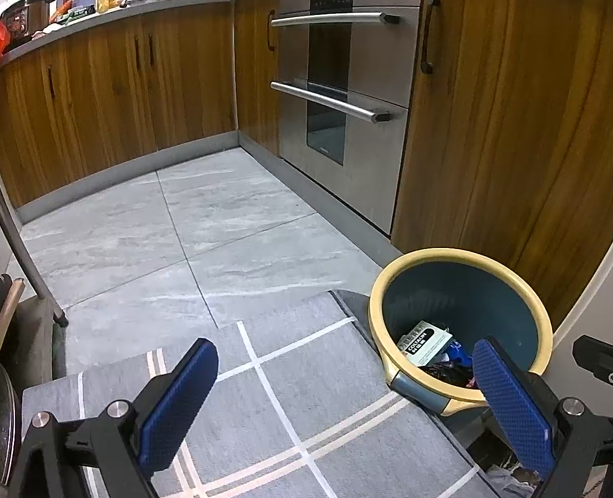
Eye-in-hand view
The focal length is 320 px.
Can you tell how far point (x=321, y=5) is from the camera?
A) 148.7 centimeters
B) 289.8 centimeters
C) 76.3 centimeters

C) 76.3 centimeters

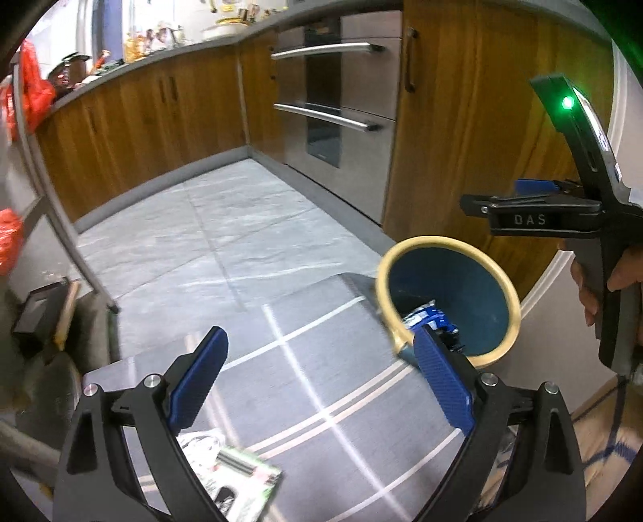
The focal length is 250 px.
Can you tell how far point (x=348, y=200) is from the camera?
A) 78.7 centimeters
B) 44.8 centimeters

A) 78.7 centimeters

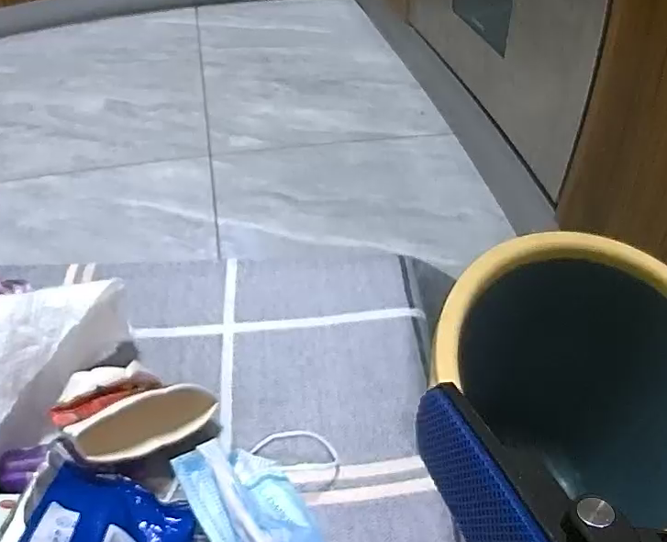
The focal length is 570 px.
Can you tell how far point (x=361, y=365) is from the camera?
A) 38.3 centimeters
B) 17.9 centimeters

A) 38.3 centimeters

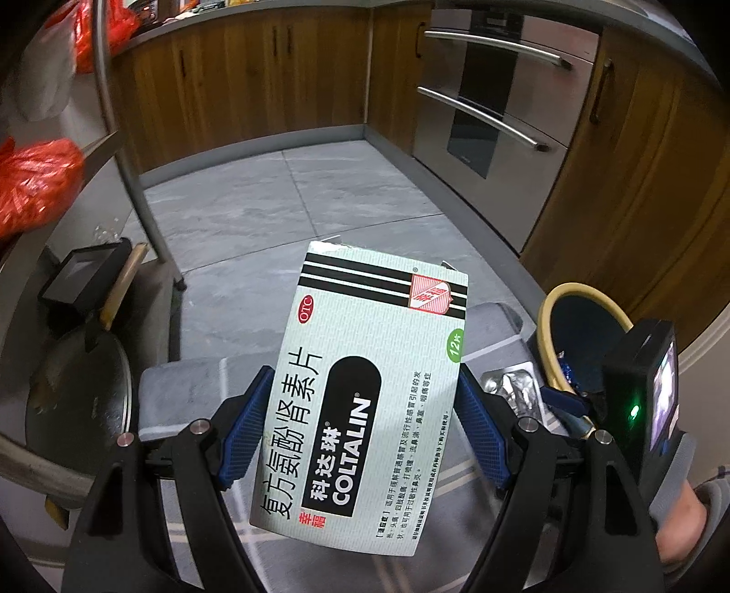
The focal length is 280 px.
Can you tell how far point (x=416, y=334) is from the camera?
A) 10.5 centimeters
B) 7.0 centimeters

A) 10.5 centimeters

